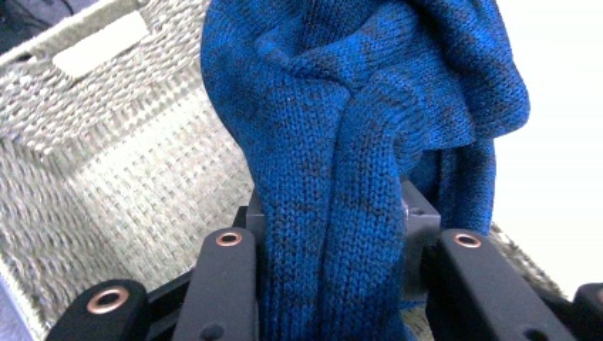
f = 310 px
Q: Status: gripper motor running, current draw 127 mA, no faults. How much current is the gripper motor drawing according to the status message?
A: 127 mA
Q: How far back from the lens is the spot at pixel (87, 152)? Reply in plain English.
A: Looks like 330 mm.
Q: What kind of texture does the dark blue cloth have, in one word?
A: Knitted
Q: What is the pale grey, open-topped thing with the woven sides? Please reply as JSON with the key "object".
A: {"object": "basket"}
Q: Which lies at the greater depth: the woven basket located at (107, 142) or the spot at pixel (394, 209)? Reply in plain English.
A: I think the woven basket located at (107, 142).
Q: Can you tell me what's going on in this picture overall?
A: A robot gripper with black jaws is holding up a bunched piece of blue knitted fabric. Behind it is a light grey woven basket, with a plain white surface to the right.
